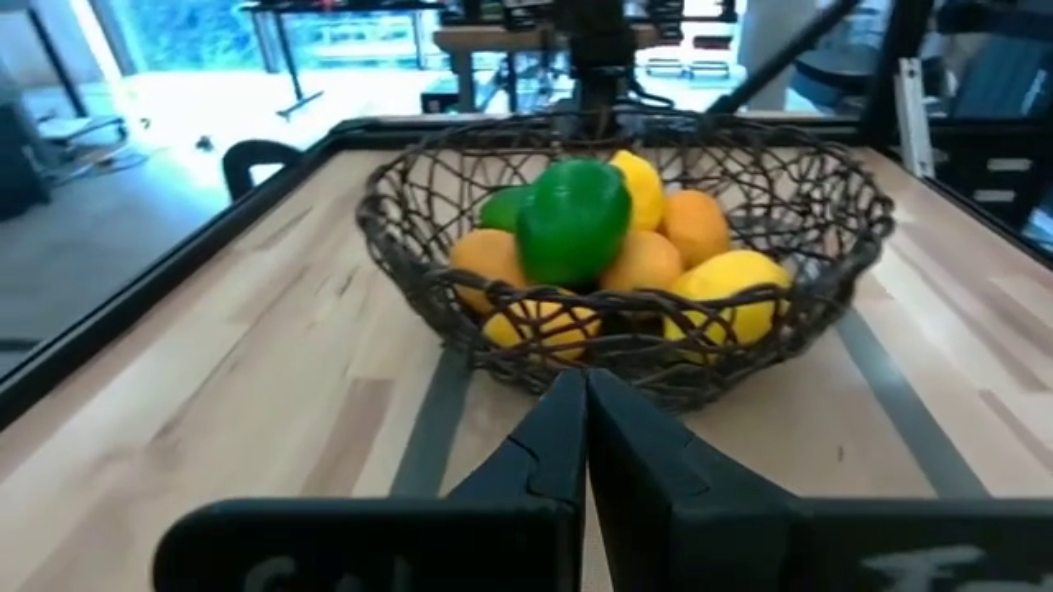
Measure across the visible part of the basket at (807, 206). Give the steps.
Actual span ≈ 24.8 cm
Opposite edges: (359, 223), (854, 281)
Apparent span = √((854 - 359)² + (281 - 223)²) = 498 px
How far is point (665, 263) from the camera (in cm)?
33.8
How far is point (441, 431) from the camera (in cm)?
30.8
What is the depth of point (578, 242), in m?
0.314
